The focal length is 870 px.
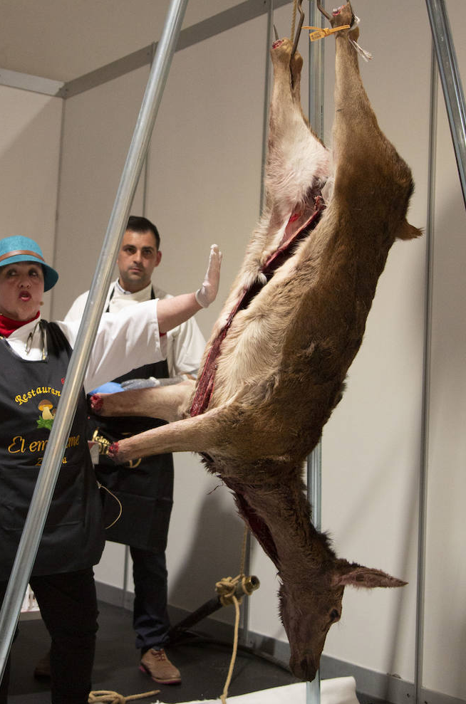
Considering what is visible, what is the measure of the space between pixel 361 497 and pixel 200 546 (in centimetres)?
122

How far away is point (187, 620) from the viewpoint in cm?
425

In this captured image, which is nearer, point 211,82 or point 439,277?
point 439,277

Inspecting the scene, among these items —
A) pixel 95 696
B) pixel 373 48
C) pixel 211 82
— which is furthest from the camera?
pixel 211 82

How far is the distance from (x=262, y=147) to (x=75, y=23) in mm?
2879

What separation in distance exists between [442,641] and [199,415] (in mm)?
1761

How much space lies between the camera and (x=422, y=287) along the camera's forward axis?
3741 mm

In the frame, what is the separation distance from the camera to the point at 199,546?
4.75 meters

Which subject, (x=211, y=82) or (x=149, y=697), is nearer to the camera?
(x=149, y=697)

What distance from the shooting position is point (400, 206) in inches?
98.3

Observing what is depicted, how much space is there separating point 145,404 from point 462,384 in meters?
1.50

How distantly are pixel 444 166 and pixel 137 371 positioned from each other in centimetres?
164

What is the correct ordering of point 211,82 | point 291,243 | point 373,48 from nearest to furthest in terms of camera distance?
point 291,243
point 373,48
point 211,82

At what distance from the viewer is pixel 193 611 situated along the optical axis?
4713mm

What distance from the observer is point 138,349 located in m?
2.85

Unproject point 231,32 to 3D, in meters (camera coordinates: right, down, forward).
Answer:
(-0.01, -1.75, 4.80)

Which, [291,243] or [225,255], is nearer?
[291,243]

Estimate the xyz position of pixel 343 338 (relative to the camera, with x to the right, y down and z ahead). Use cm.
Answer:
(29, -4, 234)

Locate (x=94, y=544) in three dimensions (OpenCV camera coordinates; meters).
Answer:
(-0.45, 0.62, 2.76)

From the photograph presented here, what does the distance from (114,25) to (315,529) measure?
525cm

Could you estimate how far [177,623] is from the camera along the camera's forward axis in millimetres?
4708

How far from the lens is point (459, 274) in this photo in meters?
3.60

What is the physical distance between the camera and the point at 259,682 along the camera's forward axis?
3.84 metres
